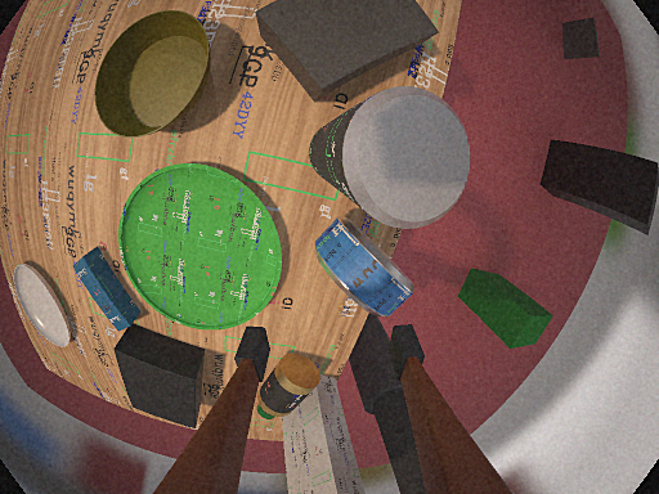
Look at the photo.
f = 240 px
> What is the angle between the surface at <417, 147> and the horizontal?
0°
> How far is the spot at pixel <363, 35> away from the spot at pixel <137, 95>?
193 mm
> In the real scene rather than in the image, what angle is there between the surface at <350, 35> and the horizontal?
0°
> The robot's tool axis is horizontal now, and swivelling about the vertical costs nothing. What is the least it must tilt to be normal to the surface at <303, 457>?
0°
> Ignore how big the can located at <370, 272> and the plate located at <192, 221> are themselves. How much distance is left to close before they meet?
32 mm
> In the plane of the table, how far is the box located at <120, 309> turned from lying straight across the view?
69°
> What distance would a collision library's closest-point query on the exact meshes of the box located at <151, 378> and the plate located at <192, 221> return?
42 mm
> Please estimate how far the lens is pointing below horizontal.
66°
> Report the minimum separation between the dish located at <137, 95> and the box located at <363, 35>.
37 mm
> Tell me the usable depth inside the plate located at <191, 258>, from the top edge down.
10 mm
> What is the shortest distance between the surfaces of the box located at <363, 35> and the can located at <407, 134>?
22 mm
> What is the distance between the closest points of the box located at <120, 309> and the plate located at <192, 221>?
29 mm
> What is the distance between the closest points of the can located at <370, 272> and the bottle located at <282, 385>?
124 mm
